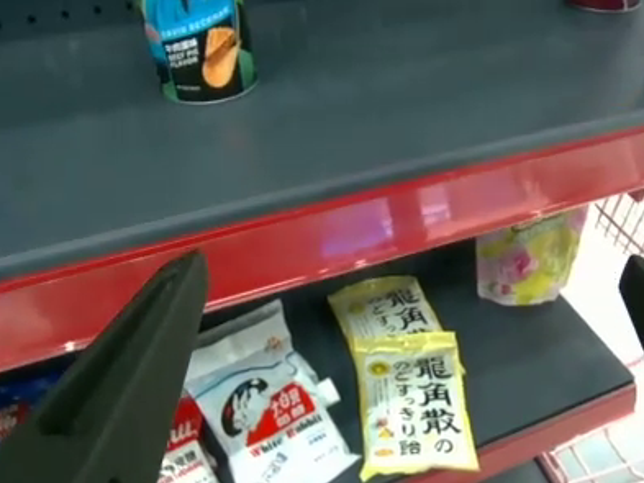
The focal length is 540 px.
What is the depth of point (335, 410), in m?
0.647
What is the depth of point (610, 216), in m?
0.716
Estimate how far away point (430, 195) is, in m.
0.297
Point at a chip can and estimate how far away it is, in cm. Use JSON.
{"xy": [199, 33], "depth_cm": 32.0}
